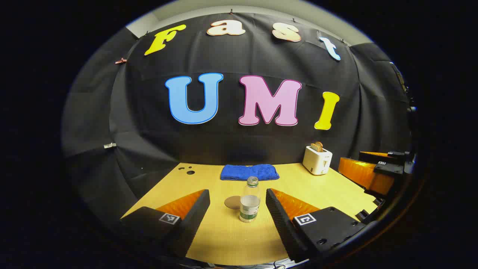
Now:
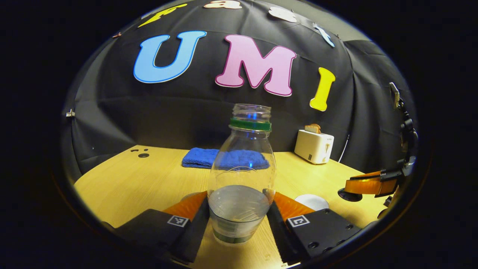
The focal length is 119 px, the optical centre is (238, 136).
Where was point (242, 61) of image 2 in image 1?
[256, 103]
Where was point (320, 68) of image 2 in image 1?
[324, 93]
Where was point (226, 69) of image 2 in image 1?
[245, 111]
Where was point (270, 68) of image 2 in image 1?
[279, 105]
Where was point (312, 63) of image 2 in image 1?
[316, 89]
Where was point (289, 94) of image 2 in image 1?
[295, 123]
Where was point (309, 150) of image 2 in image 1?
[311, 164]
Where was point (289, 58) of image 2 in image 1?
[295, 91]
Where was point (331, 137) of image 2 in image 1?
[330, 154]
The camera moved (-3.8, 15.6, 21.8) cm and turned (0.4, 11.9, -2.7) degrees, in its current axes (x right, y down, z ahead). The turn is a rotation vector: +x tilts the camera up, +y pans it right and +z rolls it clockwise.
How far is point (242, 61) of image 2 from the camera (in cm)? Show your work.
Match in image 1: (256, 103)
Lens distortion: too large to triangulate
Estimated depth ≈ 41.3 cm
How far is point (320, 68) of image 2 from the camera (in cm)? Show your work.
Match in image 1: (324, 93)
Lens distortion: too large to triangulate
Estimated depth ≈ 47.5 cm
